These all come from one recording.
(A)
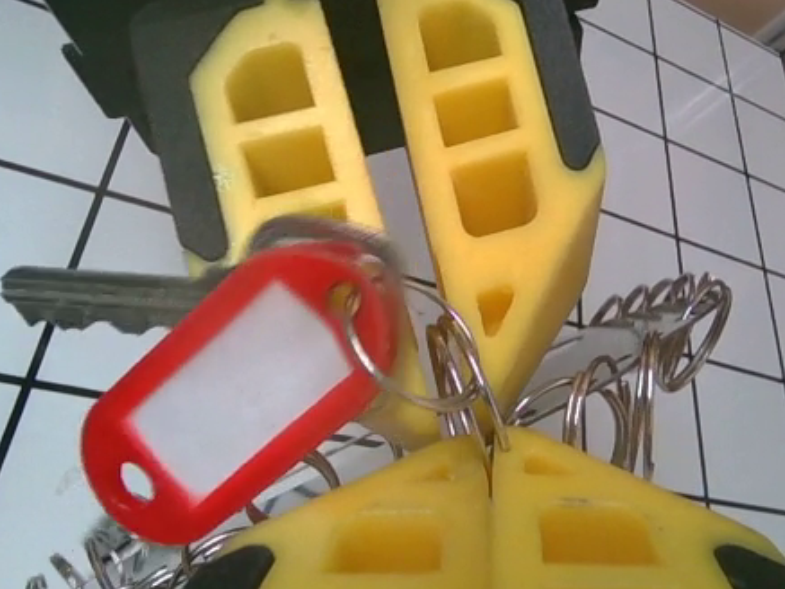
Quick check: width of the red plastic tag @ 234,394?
21 mm
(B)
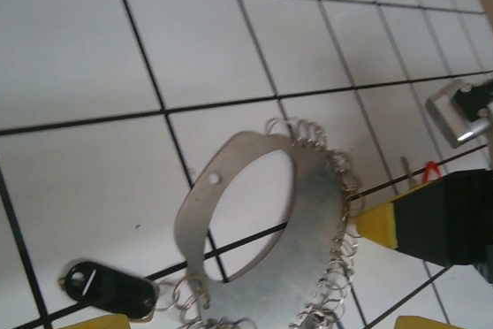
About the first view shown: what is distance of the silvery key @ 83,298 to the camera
94 mm
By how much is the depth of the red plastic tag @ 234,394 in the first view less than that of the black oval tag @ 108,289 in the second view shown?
108 mm
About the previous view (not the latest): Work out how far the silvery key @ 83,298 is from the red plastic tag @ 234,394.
31 mm
